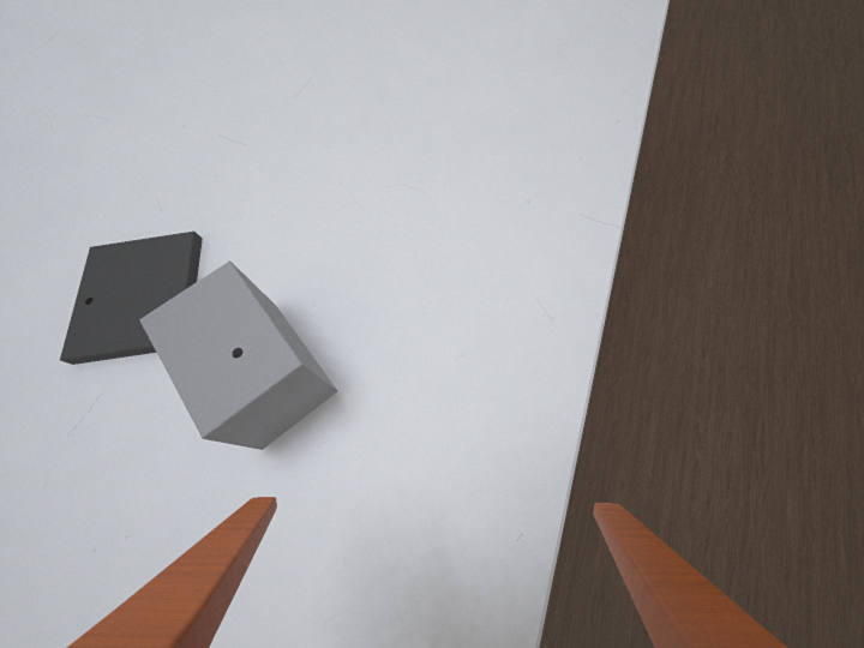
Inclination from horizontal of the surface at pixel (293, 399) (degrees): 90
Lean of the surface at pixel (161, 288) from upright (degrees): 90
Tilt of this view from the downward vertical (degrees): 23
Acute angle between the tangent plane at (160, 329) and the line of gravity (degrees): 90
